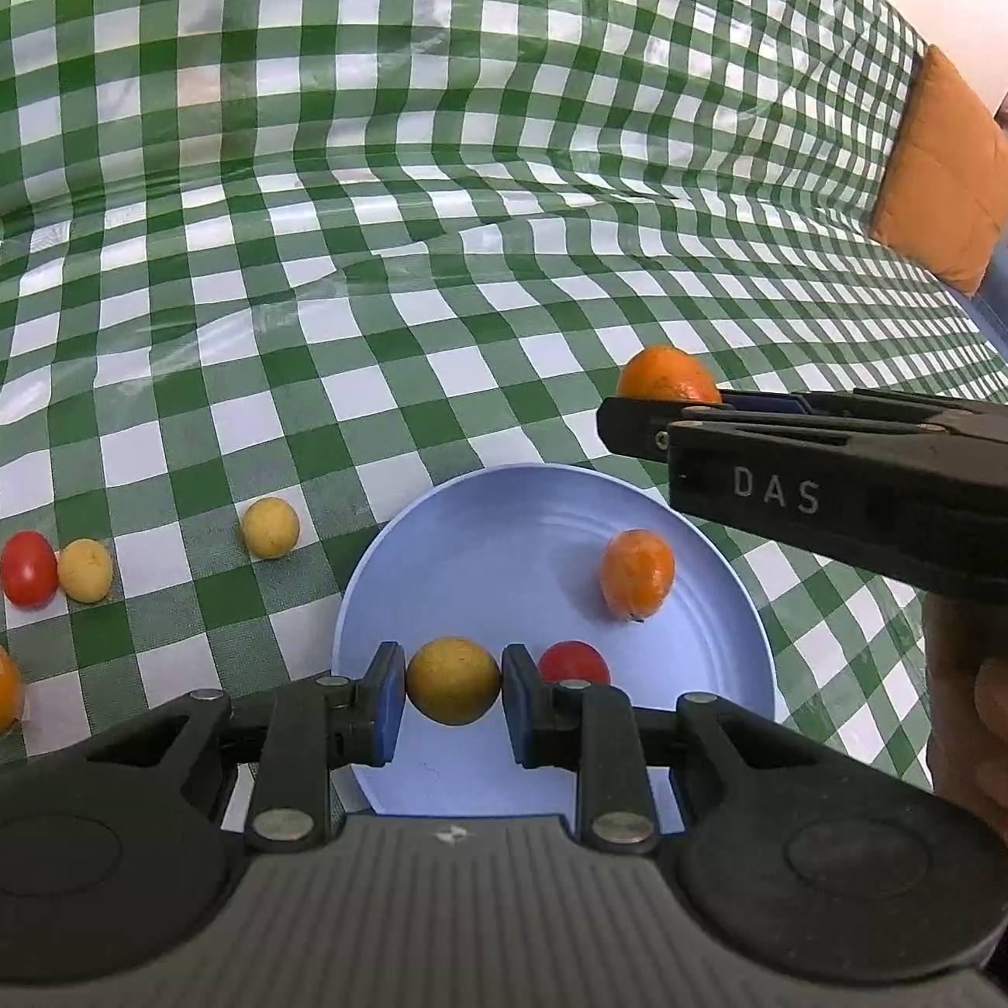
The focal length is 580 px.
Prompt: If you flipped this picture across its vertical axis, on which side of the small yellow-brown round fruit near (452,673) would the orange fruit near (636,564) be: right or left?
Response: left

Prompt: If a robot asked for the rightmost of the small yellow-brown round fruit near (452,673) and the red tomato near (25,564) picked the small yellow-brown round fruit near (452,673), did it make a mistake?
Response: no

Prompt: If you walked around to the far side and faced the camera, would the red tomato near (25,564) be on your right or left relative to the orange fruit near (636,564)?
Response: right

